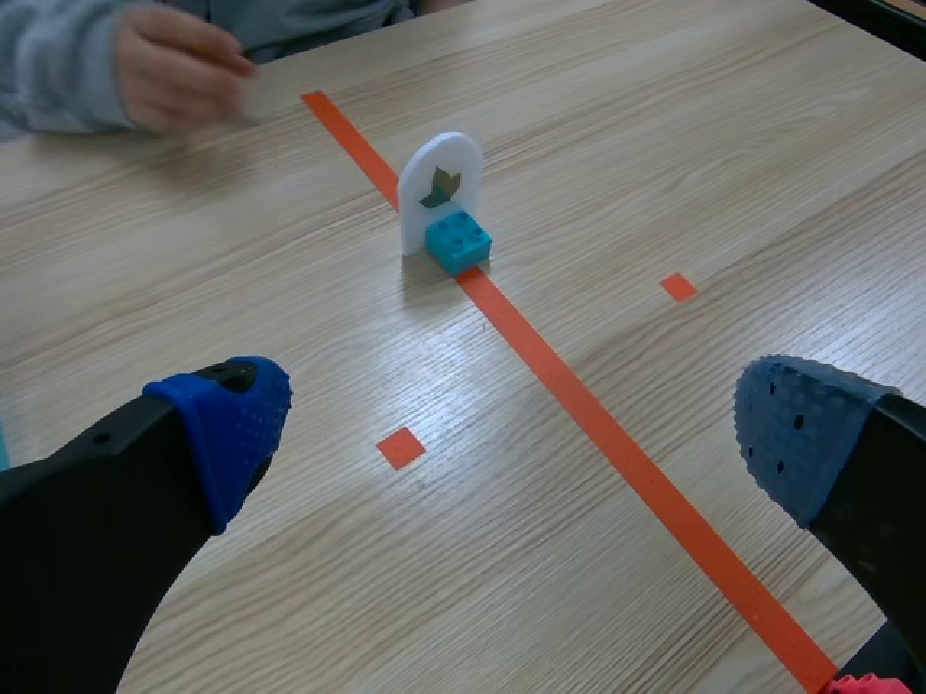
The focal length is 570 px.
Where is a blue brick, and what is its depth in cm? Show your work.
Pixel: (457, 242)
Opposite edges: (445, 216), (471, 266)
Size in pixels = √((471 - 445)² + (266 - 216)²) = 56 px
Actual size ≈ 3.6 cm
Depth = focal length × actual size / size in pixels = 570 × 3.6 / 56 = 36.6 cm
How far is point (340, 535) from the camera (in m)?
0.286
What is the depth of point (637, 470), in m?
0.307
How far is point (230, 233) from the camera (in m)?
0.387
